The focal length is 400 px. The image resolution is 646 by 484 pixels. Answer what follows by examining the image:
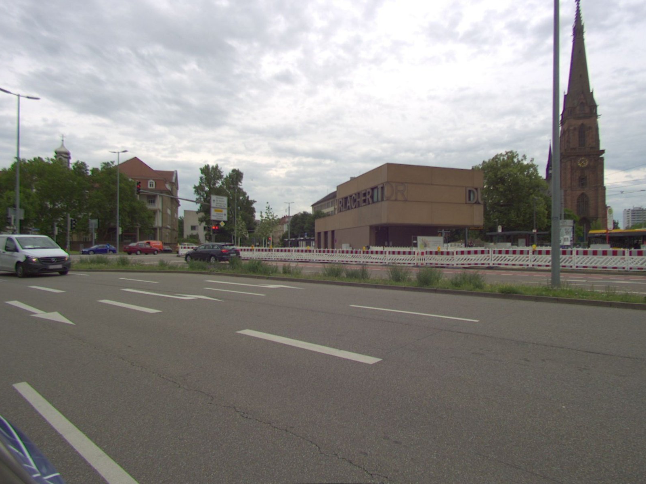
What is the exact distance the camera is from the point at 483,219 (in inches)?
1336

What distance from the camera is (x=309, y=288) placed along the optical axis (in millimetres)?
12953

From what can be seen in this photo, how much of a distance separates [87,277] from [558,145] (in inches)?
756

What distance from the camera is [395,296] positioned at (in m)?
10.7

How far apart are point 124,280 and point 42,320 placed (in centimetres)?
851

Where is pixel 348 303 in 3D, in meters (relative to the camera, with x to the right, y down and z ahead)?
(0.61, 1.41, 9.51)

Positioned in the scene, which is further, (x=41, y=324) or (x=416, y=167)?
(x=416, y=167)

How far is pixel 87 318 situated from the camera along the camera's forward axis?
8.17 metres

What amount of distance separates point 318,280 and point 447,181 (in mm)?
22596

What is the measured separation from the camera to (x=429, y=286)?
37.2 feet

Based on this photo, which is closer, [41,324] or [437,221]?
[41,324]

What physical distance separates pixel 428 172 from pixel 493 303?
24944 mm

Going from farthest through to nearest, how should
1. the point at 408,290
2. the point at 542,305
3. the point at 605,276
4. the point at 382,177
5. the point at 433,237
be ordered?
the point at 433,237 > the point at 382,177 > the point at 605,276 > the point at 408,290 > the point at 542,305

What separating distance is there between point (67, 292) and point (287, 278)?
700 centimetres

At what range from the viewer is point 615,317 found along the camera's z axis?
23.2 ft

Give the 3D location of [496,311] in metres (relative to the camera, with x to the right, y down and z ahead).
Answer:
(3.51, 1.36, 7.99)

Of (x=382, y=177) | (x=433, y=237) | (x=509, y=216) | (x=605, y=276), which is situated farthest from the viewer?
(x=509, y=216)

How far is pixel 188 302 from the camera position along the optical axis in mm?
10441

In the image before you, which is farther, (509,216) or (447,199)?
(509,216)

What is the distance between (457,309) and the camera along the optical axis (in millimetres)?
8489

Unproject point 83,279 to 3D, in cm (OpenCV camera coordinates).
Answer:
(-1018, 156, 1757)

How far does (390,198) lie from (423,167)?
390 centimetres

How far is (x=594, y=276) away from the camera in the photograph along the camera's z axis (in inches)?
660
